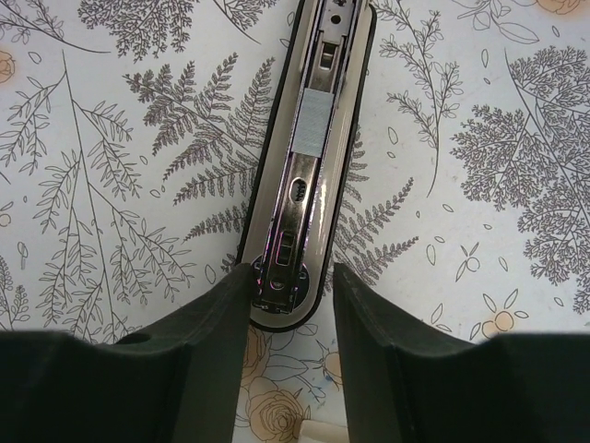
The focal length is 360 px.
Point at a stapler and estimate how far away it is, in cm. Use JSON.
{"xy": [288, 235], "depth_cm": 14.8}
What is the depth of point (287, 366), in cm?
17.2
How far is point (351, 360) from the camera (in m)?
0.10
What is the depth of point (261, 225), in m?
0.16
